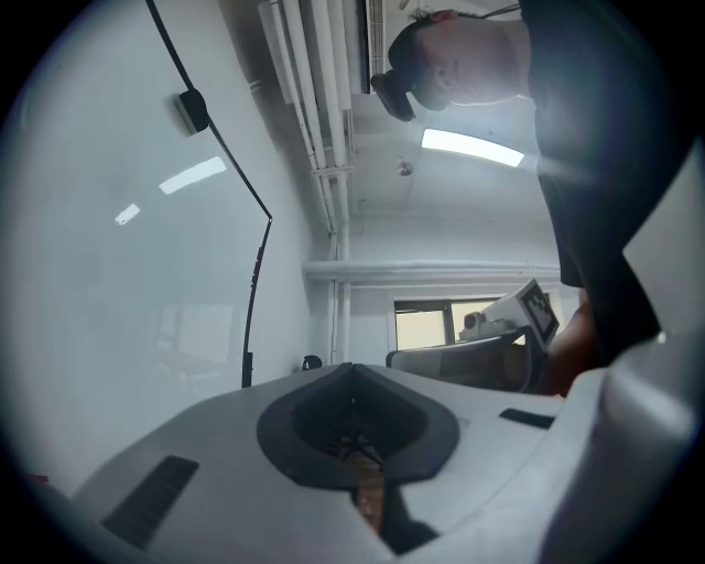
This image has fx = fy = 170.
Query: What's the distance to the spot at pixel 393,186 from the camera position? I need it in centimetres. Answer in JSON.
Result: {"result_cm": 244.7}
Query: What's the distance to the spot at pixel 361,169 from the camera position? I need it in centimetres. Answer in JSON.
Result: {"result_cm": 217.7}
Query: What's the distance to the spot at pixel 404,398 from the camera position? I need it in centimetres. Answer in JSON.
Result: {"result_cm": 6.2}
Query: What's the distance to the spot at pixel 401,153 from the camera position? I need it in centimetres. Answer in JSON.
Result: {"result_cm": 191.0}
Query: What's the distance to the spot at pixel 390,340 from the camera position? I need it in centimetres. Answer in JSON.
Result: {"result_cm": 218.1}
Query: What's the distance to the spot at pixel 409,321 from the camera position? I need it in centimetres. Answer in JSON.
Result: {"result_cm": 243.9}
